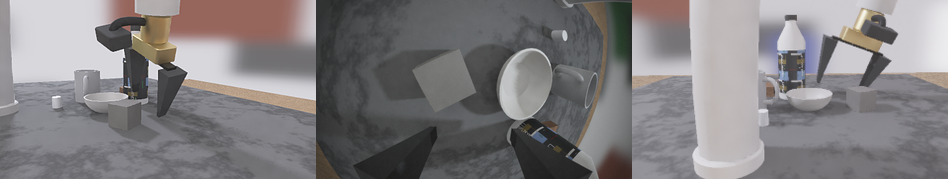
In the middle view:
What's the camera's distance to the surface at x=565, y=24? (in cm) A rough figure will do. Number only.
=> 20
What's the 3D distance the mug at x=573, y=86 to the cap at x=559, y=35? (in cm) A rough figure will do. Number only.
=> 9
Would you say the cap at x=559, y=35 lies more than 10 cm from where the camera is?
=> Yes
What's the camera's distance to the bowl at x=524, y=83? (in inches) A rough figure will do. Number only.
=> 7
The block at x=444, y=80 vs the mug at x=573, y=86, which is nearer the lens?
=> block
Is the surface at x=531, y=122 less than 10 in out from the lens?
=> Yes
